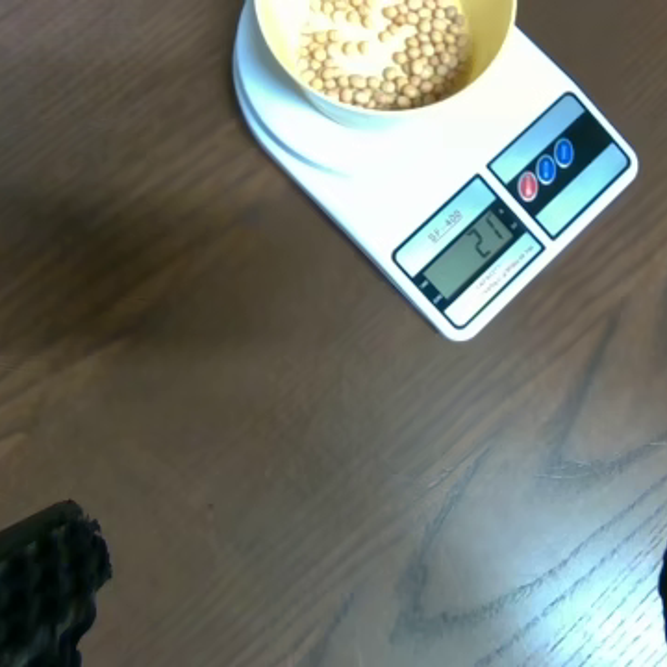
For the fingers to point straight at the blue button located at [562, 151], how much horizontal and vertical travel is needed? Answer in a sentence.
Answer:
To face the blue button located at [562, 151] head-on, the hand should translate 97 millimeters to the right and 16 millimeters up.
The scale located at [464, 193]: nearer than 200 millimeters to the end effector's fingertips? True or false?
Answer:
False
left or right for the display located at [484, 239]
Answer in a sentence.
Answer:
To center on the display located at [484, 239], the arm must translate right.
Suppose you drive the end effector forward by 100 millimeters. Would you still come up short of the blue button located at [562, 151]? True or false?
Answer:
True
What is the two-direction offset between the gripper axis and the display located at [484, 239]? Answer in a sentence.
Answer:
The alignment correction needed for the display located at [484, 239] in gripper coordinates is 52 millimeters to the right and 26 millimeters down.
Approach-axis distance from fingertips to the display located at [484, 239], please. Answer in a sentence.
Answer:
Projected onto the approach axis, the distance from the fingertips to the display located at [484, 239] comes to 246 millimeters.
